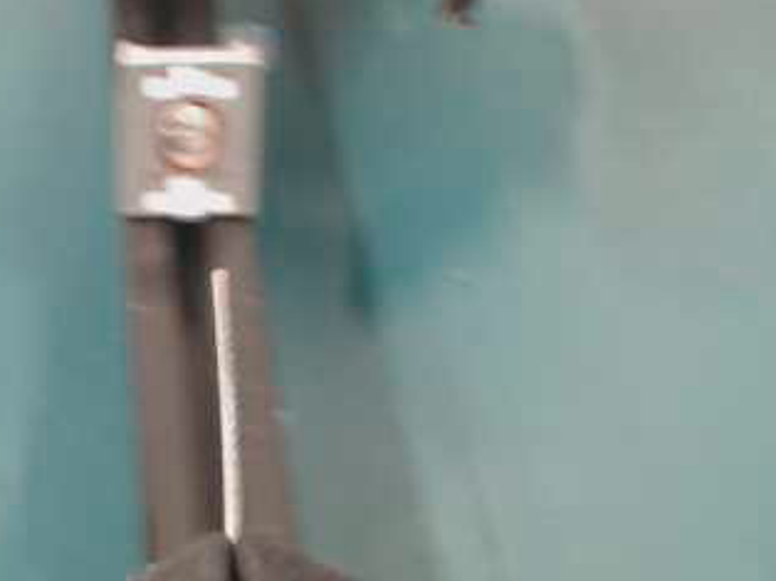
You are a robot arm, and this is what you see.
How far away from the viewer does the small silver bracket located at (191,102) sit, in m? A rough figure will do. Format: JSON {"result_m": 0.23}
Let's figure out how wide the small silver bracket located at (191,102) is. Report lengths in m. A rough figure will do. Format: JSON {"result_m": 0.02}
